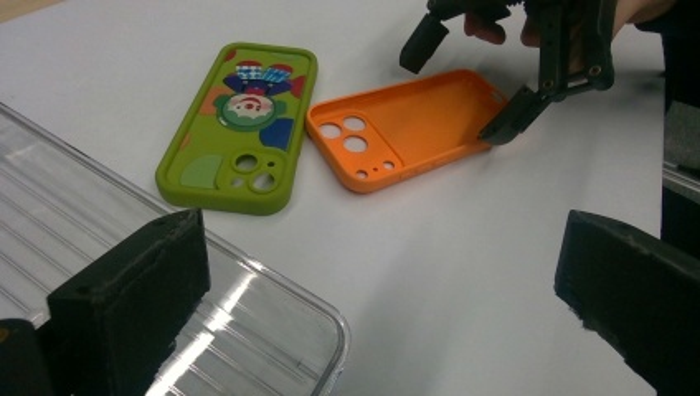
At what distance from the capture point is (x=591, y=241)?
0.08 meters

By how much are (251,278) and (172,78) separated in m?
0.18

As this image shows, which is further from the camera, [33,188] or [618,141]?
[618,141]

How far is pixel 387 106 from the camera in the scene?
0.27 metres

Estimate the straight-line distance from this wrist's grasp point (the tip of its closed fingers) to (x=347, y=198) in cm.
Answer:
10.4

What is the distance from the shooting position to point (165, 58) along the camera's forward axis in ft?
0.93

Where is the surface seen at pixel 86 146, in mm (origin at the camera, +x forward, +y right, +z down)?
(223, -165, -33)

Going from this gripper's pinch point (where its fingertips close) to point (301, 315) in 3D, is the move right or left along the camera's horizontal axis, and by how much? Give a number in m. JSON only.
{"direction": "left", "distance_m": 0.033}

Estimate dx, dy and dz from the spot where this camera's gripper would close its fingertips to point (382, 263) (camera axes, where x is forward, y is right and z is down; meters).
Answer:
(0.080, 0.008, 0.028)

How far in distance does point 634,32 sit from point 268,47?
1.283 ft

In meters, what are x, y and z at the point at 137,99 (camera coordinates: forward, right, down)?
(0.252, -0.150, -0.070)

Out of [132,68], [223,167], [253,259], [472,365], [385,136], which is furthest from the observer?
[132,68]

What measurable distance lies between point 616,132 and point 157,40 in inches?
14.94

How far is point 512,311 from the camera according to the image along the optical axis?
0.18m

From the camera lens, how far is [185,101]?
256mm

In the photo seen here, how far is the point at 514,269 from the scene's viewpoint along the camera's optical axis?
19.9 centimetres

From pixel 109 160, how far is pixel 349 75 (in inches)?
7.14

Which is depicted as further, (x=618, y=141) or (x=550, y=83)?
(x=618, y=141)

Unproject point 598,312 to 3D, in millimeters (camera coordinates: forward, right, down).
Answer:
(76, 53, 25)

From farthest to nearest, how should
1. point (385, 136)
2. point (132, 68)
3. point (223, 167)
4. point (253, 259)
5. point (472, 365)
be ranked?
point (132, 68), point (385, 136), point (223, 167), point (253, 259), point (472, 365)

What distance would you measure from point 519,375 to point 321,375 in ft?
0.30

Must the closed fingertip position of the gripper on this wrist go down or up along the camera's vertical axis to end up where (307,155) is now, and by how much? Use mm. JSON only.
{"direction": "up", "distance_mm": 35}

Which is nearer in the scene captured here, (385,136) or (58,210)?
(58,210)

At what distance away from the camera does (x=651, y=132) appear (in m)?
0.28

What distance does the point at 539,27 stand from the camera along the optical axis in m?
0.21

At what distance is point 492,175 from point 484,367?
12.3cm

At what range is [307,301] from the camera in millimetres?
176
